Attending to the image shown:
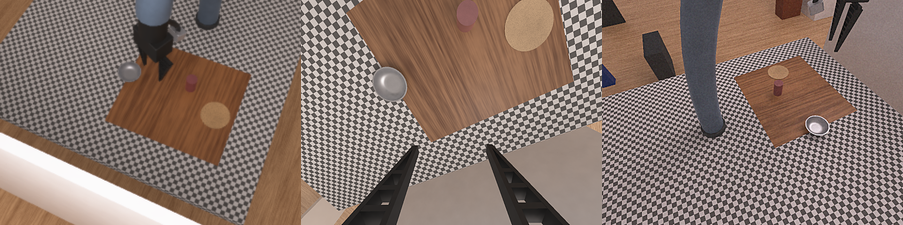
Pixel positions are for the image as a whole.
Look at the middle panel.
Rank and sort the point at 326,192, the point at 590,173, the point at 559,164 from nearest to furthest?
the point at 590,173 < the point at 559,164 < the point at 326,192

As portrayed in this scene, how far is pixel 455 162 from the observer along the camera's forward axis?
41.0cm

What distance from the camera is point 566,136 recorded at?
52.8 cm

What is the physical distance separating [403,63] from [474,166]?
52.4 cm

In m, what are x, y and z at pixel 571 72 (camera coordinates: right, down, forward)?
(0.276, -0.091, 0.303)

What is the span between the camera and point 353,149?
40.6cm

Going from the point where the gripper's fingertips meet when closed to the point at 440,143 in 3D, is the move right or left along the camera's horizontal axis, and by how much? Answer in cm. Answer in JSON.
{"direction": "left", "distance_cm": 3.5}

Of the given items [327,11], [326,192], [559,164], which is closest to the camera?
[327,11]

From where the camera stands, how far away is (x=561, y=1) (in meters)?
0.257

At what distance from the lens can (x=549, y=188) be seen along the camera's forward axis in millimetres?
399

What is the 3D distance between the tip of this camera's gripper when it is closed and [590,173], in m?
0.508

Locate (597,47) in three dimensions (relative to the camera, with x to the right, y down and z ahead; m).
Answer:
(0.314, -0.140, 0.283)

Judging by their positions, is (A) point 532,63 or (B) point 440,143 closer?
(A) point 532,63

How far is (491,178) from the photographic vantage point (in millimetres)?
519

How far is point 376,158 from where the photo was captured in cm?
41.6

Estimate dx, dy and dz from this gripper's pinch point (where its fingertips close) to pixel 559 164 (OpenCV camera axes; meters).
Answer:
(0.365, 0.146, 0.330)

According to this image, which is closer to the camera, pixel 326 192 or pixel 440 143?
pixel 440 143

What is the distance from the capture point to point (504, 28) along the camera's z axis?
27.3 cm

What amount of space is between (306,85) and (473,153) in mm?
481

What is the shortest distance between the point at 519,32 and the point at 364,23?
329mm

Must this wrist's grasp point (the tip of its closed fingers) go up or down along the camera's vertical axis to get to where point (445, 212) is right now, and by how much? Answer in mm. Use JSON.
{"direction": "down", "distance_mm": 334}

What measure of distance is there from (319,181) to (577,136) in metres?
0.964

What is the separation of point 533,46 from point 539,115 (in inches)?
6.73

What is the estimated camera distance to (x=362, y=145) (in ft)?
1.310

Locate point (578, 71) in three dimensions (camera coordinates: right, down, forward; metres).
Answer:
(0.291, -0.095, 0.301)

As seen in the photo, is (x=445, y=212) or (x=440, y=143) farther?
(x=445, y=212)

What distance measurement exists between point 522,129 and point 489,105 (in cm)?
11.9
